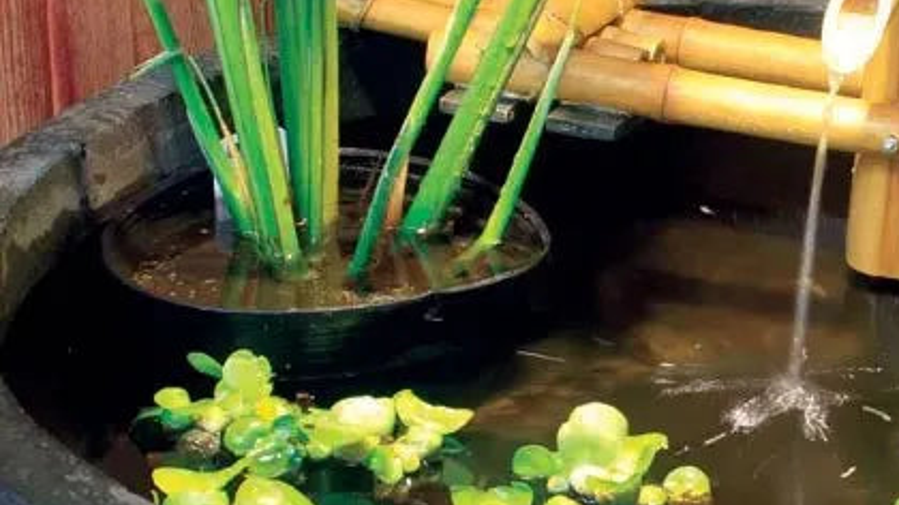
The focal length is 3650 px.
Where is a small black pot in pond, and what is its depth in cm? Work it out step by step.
Pixel: (320, 300)
Edge pixels: (114, 279), (534, 300)
Size in the image = sqrt((534 - 114)^2 + (300 - 279)^2) = 421 px
Physical size: about 24.5 cm
Distance = focal length * physical size / size in the image = 3650 * 24.5 / 421 = 212.4 cm
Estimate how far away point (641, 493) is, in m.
1.994
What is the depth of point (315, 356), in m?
2.090
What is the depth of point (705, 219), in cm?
236.4
